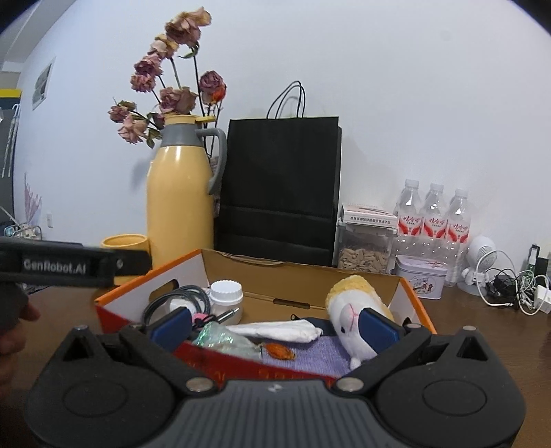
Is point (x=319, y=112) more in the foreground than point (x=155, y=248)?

nope

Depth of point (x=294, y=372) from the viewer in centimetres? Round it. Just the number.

15

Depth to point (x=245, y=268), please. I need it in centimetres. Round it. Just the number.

39

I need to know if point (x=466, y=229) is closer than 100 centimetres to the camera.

yep

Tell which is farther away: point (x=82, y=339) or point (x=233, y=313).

point (x=233, y=313)

